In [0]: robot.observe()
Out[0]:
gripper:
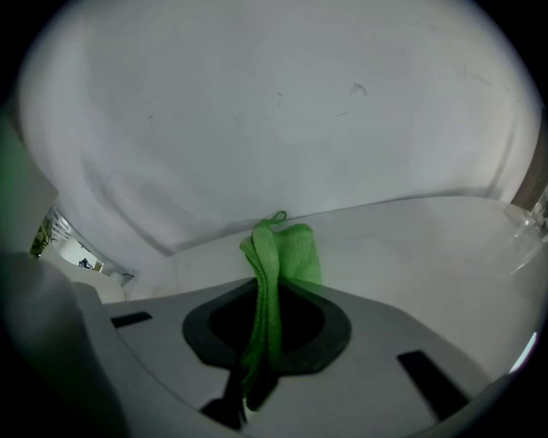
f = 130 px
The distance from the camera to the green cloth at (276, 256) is 11 centimetres.
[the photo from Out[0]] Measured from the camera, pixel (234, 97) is 7 centimetres away.
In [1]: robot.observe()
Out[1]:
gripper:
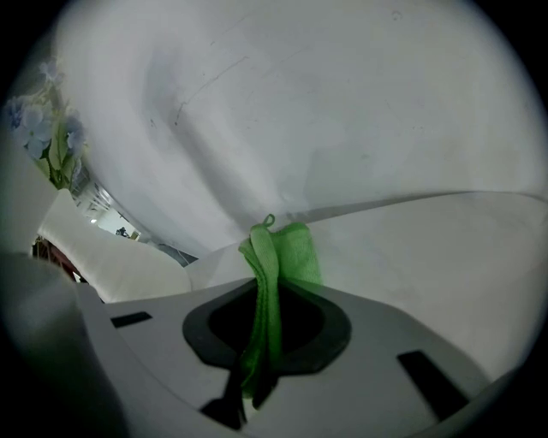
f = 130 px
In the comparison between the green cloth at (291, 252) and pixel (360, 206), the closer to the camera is the green cloth at (291, 252).
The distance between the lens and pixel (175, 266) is 15 centimetres.
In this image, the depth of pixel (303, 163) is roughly 14 centimetres.
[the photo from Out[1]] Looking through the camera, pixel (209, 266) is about 17 centimetres away.
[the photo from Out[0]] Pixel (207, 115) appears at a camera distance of 8 centimetres.
